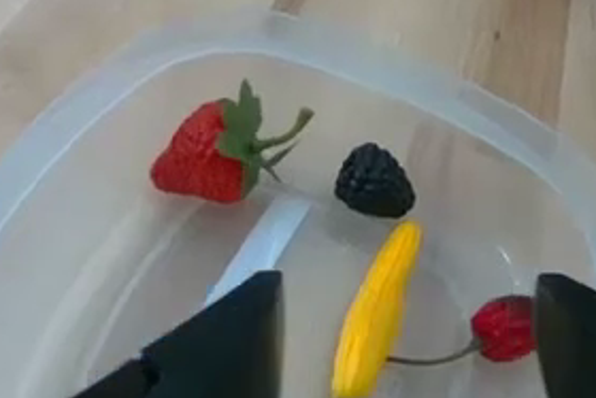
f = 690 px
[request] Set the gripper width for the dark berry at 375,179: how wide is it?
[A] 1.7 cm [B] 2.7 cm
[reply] B
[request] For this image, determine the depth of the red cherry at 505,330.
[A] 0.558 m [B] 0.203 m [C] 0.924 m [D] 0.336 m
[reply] B
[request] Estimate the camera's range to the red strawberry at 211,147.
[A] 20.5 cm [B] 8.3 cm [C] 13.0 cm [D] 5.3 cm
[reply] A
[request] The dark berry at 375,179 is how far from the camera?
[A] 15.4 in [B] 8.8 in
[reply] B
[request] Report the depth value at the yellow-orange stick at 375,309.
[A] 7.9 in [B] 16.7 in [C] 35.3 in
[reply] A
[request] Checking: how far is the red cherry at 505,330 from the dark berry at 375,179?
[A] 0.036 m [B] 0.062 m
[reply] B
